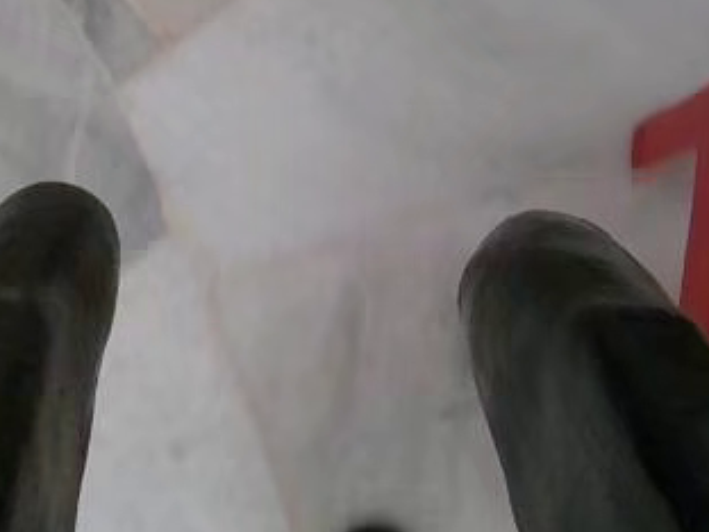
Looking at this photo, what's the depth of the spot at pixel (626, 323)?
[A] 7.7 cm
[B] 14.2 cm
=> A
Let me know the depth of the spot at pixel (23, 119).
[A] 134.2 cm
[B] 36.2 cm
[C] 69.7 cm
[D] 258.4 cm
=> C
What's the camera's distance to the spot at pixel (130, 26)?
[A] 72.3 cm
[B] 158.0 cm
=> A
Has the spot at pixel (276, 364) got more than 30 cm of space between it and the camera?
[A] No
[B] Yes
=> B
What's the as-the-crow-flies distance from the spot at pixel (23, 119) to the spot at pixel (453, 73)?
[A] 34.2 cm
[B] 9.1 cm
[C] 17.6 cm
[D] 66.3 cm
=> A
